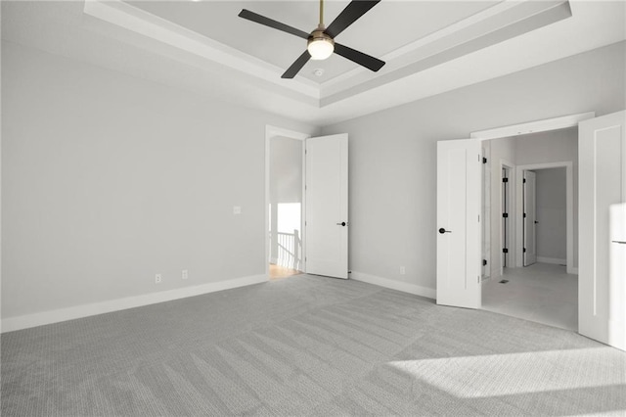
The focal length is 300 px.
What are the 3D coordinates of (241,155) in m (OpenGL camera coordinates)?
(-1.14, 0.84, -4.71)

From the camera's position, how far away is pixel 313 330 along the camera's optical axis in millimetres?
2980

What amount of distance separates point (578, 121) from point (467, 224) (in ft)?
4.93

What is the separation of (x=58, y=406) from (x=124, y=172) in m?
2.55

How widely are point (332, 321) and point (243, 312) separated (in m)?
1.06

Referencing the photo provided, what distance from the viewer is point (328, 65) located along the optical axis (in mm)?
3914

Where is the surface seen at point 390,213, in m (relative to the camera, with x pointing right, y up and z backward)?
(1.23, -0.09, -4.71)

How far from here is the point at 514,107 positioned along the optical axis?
3486 millimetres

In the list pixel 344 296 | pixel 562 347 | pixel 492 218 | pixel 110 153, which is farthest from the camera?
pixel 492 218

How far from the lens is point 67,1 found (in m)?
2.39

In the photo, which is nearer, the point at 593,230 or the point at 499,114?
the point at 593,230

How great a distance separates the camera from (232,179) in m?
4.61

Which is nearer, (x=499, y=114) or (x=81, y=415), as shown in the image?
(x=81, y=415)

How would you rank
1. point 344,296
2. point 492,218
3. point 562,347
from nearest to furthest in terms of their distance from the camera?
point 562,347 → point 344,296 → point 492,218

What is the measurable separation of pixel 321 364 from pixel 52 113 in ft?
12.1

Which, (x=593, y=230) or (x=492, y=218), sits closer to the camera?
(x=593, y=230)

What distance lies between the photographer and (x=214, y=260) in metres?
4.41

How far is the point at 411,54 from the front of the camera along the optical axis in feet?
11.5

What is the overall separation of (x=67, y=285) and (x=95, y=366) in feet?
4.66

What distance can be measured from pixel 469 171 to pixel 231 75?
10.4 feet

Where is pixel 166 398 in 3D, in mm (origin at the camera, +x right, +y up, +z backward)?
(-939, -1222, -1910)

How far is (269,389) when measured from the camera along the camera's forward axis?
6.64 feet

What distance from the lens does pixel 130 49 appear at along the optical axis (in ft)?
9.89
